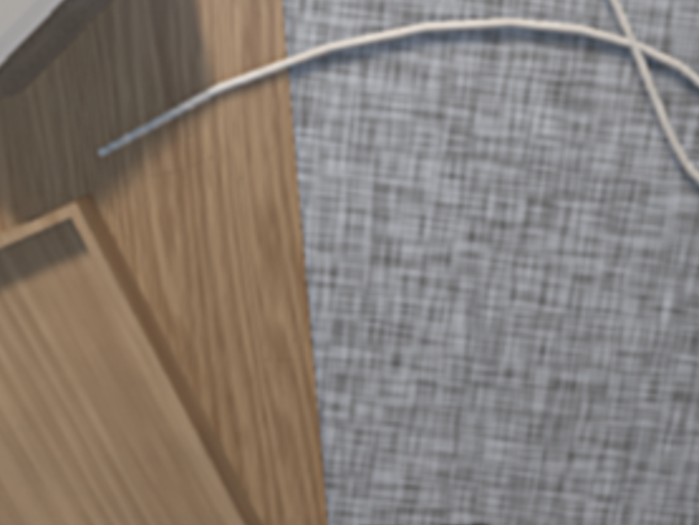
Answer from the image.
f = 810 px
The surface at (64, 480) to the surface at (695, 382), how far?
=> 33.9 centimetres
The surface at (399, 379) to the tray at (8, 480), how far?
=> 21.6 centimetres
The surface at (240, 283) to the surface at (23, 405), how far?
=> 13.3 centimetres
